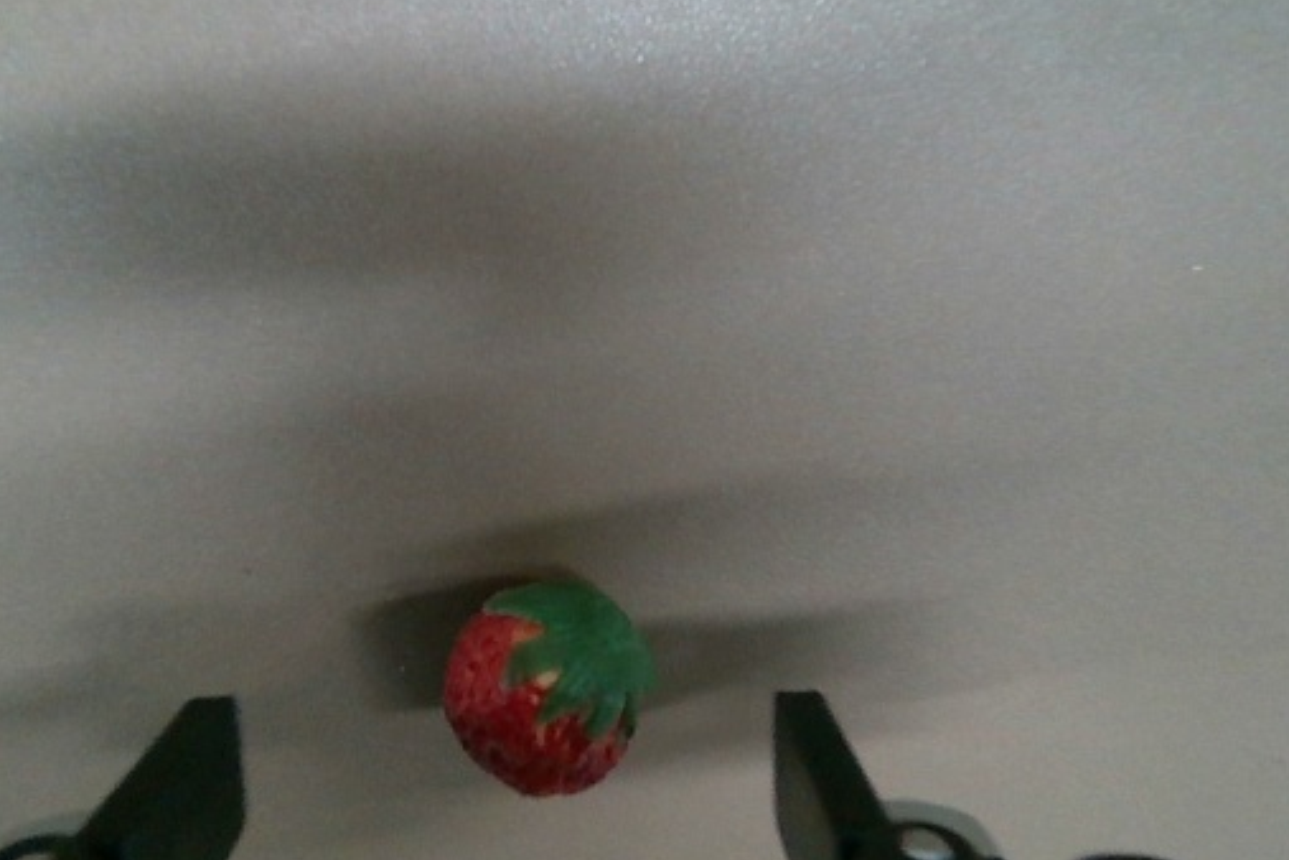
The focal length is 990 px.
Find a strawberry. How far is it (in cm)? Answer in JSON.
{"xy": [547, 680], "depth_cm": 14.2}
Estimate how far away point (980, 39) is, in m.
0.139
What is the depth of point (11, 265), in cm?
14.8
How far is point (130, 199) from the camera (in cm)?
14.6
